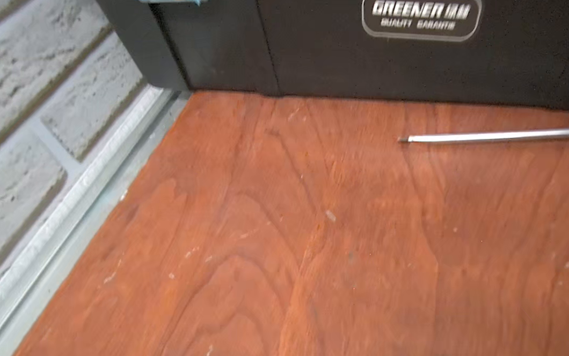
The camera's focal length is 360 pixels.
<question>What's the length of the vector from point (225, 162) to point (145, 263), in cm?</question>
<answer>7.3cm or so.</answer>
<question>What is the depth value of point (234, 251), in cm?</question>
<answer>It's roughly 19.4cm from the lens.</answer>
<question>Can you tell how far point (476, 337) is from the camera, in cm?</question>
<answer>It's roughly 13.0cm from the lens.</answer>
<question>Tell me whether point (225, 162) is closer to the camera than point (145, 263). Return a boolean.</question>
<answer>false</answer>
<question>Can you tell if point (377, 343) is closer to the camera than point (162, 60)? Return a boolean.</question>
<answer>true</answer>
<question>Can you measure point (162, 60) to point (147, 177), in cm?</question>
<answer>Around 7.7cm.</answer>
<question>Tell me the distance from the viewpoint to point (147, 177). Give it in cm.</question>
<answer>Its depth is about 25.0cm.</answer>
